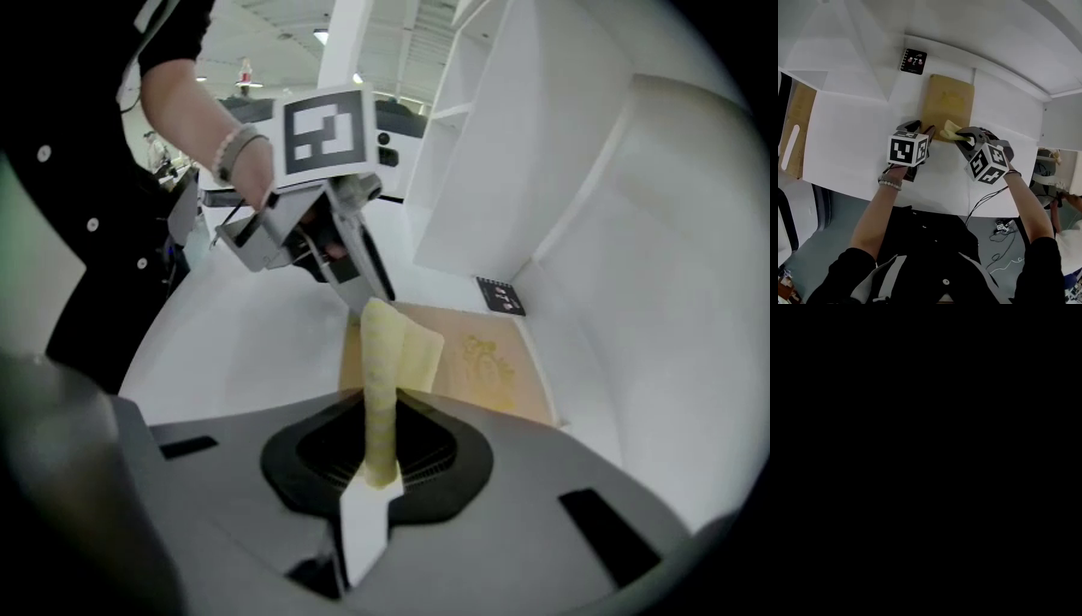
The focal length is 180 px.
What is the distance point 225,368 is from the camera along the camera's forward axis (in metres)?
0.15

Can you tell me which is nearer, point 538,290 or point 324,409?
point 324,409

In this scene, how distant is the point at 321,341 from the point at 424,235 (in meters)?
0.22

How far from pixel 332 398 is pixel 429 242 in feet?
0.88

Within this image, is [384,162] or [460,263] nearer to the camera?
[460,263]

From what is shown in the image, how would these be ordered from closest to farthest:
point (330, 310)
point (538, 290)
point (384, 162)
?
point (330, 310)
point (538, 290)
point (384, 162)

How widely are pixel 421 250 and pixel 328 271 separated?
0.21 meters

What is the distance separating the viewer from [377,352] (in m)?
0.09

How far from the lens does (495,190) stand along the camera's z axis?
0.21 metres

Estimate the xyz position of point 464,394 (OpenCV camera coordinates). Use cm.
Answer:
(6.9, 8.1, 14.0)

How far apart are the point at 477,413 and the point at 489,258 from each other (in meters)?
0.31

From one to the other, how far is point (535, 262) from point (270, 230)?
41.0cm

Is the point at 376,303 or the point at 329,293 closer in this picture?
the point at 376,303

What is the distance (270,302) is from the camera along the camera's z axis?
21.4 centimetres

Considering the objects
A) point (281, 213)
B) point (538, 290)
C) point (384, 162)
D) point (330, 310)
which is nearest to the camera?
point (281, 213)

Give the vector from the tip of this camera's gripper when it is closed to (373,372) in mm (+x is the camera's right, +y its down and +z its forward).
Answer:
(1, -17, -18)

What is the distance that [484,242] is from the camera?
279 mm

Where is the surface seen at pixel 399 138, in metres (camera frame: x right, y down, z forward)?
(0.056, -0.693, 0.612)

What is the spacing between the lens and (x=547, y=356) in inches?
9.32

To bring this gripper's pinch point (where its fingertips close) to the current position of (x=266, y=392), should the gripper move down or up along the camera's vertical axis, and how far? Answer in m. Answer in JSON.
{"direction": "down", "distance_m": 0.036}

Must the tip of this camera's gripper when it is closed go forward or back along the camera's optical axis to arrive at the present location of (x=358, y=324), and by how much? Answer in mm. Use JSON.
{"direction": "forward", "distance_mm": 56}

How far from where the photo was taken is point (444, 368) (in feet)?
0.51

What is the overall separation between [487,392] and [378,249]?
0.28 m

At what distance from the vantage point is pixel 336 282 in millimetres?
130

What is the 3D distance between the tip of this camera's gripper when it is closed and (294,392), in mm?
102

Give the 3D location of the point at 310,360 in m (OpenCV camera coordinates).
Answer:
(-0.079, 0.062, 0.180)

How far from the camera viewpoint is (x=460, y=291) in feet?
0.98
